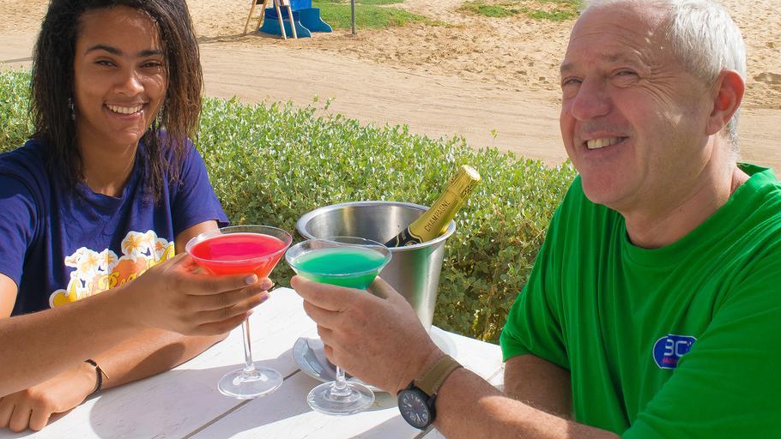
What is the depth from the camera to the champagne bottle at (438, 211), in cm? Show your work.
Edge pixels: (470, 166), (389, 247)
Real size across the view ≈ 32.3 cm
Size in pixels = √((470 − 389)² + (247 − 166)²) = 115 px
Focal length ≈ 710 px
Distance = focal length × real size ÷ size in pixels = 710 × 32.3 ÷ 115 = 199.4 cm
